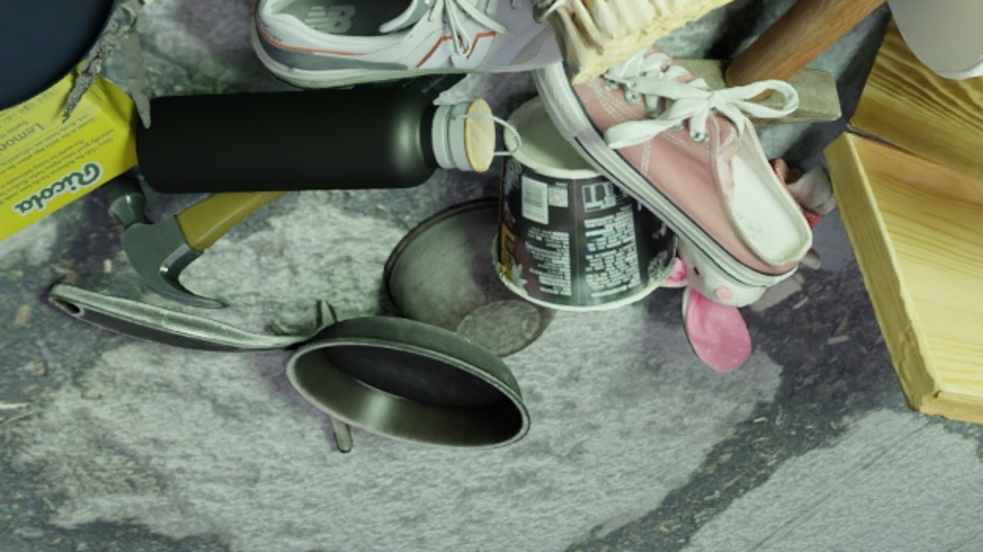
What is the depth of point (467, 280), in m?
1.067
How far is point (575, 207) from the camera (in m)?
0.953
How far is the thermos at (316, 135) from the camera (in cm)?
86.5
